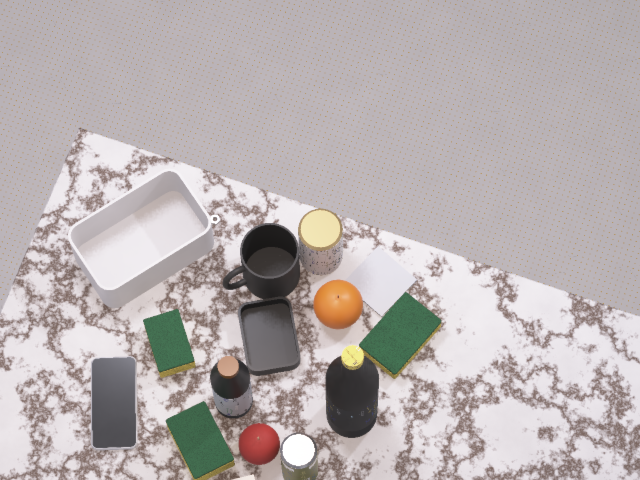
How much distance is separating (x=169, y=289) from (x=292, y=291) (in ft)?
0.61

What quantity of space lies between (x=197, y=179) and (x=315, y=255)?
25.8 centimetres

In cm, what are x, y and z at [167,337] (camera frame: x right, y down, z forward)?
(-22.7, 14.5, 342.8)

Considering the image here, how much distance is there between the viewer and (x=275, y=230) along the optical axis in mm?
3435

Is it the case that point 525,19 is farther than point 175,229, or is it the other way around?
point 525,19

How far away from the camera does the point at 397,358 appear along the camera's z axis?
342.1cm

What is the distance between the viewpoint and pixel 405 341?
135.04 inches

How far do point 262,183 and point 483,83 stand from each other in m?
0.47

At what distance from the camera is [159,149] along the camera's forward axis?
14.575ft

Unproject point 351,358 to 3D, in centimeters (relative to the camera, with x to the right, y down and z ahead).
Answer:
(4.3, 16.1, 313.9)

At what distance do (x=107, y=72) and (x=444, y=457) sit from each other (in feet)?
4.61

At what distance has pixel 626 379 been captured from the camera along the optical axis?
3.44 meters

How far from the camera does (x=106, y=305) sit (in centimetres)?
348.3

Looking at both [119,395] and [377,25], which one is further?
[377,25]

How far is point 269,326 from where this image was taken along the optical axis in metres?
3.47

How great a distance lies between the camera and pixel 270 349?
345.5 centimetres
